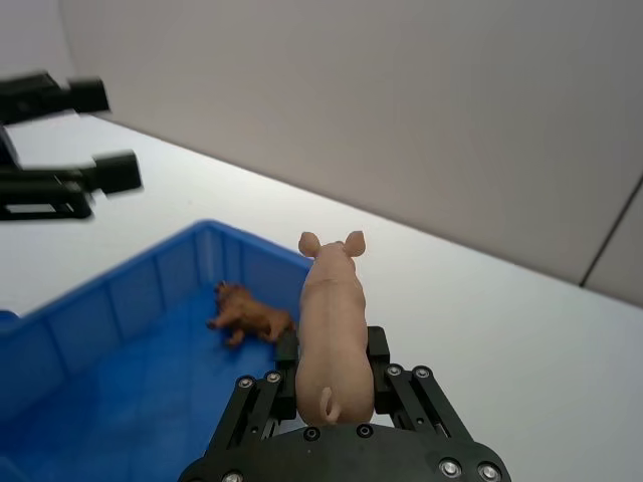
- Is the box wall at (111, 301) more remote from the camera than the pig at (331, 330)?
- Yes
- Depth of the spot at (548, 415) from the viewer in inches? Reply in plain English.
- I'd estimate 12.5in.
- Find the distance between the box wall at (111, 301) and the pig at (331, 330). (in inches) Reply in plain English.
- About 9.3in apart.
- Looking at this photo, is the spot at (78, 205) or the spot at (620, 303) farther from where the picture was taken? Reply in plain English.
- I'd go with the spot at (620, 303).
- Nearer to camera: the spot at (451, 85), or the spot at (504, 371)? Reply in plain English.
- The spot at (504, 371) sits closer.
- Find the depth of the spot at (447, 147). (in inches) Reply in plain English.
- That's 18.8in.
- What's the depth to the spot at (282, 242) in inches? Reply in plain English.
- Somewhere near 19.3in.
- Calculate the distance from the spot at (548, 415) to the spot at (620, 303). (in inches) Reply in plain English.
- Around 8.2in, point to point.
